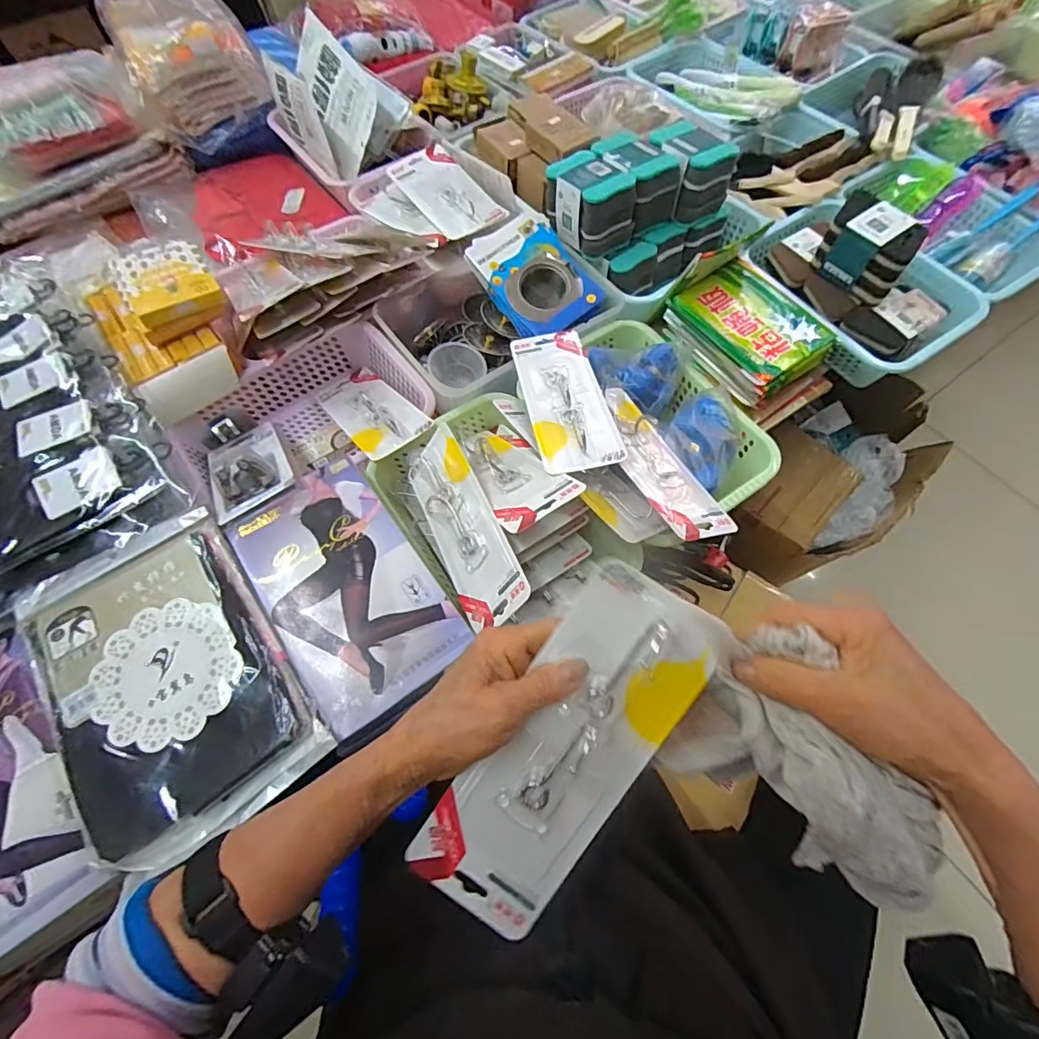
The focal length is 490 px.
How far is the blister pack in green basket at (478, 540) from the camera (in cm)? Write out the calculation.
Edges: (426, 444), (507, 621)
Physical size ≈ 20.6 cm
Size in pixels = √((507 − 426)² + (621 − 444)²) = 195 px
Depth = focal length × physical size / size in pixels = 490 × 20.6 / 195 = 51.8 cm
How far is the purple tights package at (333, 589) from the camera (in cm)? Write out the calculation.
Edges: (278, 495), (409, 705)
Physical size ≈ 24.7 cm
Size in pixels = √((409 − 278)² + (705 − 495)²) = 248 px
Depth = focal length × physical size / size in pixels = 490 × 24.7 / 248 = 48.8 cm
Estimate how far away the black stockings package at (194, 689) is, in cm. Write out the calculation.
Edges: (86, 561), (226, 824)
Physical size ≈ 26.8 cm
Size in pixels = √((226 − 86)² + (824 − 561)²) = 298 px
Depth = focal length × physical size / size in pixels = 490 × 26.8 / 298 = 44.1 cm
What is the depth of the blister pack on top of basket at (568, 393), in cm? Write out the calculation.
Edges: (544, 335), (589, 470)
Physical size ≈ 16.8 cm
Size in pixels = √((589 − 544)² + (470 − 335)²) = 142 px
Depth = focal length × physical size / size in pixels = 490 × 16.8 / 142 = 58.0 cm
